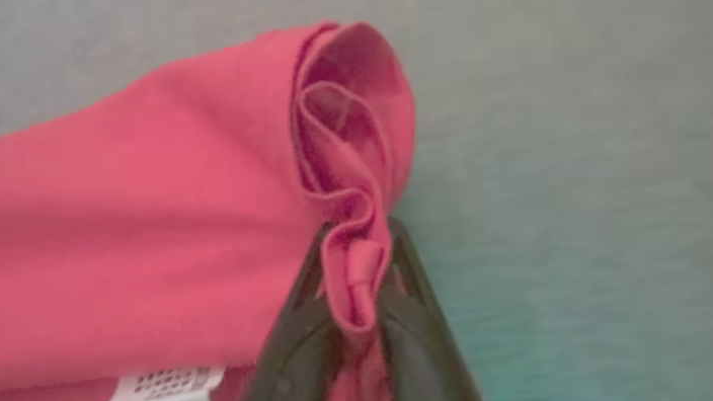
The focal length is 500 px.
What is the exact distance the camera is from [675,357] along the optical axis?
12.8 centimetres

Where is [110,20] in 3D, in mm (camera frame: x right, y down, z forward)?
(-95, -70, 191)

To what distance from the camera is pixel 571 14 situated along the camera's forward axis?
0.589ft

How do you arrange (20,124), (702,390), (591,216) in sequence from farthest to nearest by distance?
(20,124), (591,216), (702,390)

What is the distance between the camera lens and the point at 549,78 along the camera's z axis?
0.546 feet

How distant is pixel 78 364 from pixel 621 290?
14.2cm

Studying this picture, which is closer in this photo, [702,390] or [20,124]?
[702,390]

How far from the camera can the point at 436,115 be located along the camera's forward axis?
0.162 m

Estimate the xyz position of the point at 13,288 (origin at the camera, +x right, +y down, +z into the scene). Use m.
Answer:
(-0.094, 0.024, 0.135)

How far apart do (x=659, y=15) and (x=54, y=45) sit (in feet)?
0.740

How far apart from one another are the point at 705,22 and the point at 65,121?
0.731 ft

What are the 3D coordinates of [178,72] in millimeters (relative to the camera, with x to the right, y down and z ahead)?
(-52, -37, 144)

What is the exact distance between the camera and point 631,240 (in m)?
0.141

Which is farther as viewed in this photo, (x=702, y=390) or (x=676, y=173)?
(x=676, y=173)

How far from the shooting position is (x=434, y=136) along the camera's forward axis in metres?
0.159

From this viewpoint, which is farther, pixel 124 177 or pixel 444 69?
pixel 444 69

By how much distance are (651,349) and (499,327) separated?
3.9 cm

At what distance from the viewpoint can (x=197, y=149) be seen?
0.466 ft

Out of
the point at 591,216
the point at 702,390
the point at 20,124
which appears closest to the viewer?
the point at 702,390

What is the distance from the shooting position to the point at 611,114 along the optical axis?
15.9cm

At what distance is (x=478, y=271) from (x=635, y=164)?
6.0 cm

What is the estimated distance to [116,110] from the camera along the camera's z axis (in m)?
0.155

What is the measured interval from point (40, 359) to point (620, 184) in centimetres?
16.5
